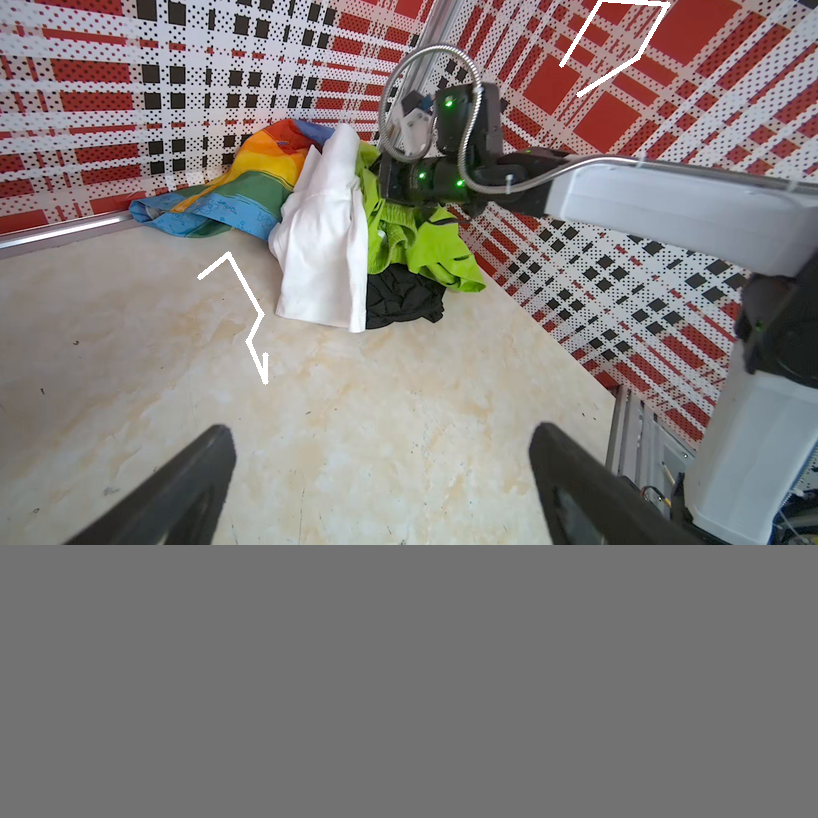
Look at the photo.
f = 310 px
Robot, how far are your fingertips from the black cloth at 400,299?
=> roughly 41.5 centimetres
